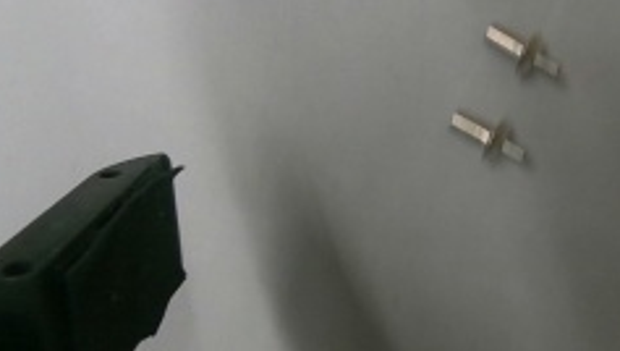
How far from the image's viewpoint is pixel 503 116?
0.12 metres

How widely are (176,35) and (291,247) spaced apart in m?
0.06

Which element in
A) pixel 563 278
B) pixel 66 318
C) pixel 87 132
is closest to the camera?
pixel 66 318

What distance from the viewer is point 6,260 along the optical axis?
0.07 m

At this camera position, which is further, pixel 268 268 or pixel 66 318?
pixel 268 268

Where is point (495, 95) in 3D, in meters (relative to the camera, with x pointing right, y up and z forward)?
(0.041, 0.018, 0.121)

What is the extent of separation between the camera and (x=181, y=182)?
0.440ft

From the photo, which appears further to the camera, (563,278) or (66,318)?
(563,278)

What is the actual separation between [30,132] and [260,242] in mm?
61

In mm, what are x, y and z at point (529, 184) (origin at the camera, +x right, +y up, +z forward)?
(48, -2, 120)

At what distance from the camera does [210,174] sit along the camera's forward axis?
0.13m

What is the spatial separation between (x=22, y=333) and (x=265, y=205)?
0.229 ft

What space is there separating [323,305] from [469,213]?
1.51 inches

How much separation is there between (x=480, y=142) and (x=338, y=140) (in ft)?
0.10

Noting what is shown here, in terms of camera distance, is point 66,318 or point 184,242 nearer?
point 66,318

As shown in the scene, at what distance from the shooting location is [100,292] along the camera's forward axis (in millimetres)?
74

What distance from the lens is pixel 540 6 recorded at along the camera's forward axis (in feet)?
0.39

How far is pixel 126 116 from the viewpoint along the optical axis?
0.14m

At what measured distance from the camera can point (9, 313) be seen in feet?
0.21

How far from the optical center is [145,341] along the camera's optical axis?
0.13 m

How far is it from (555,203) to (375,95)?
0.05 meters

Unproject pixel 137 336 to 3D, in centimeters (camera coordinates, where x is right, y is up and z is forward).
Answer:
(-2.5, -2.3, 8.6)

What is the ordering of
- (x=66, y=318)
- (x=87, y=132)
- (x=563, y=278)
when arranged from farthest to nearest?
(x=87, y=132)
(x=563, y=278)
(x=66, y=318)
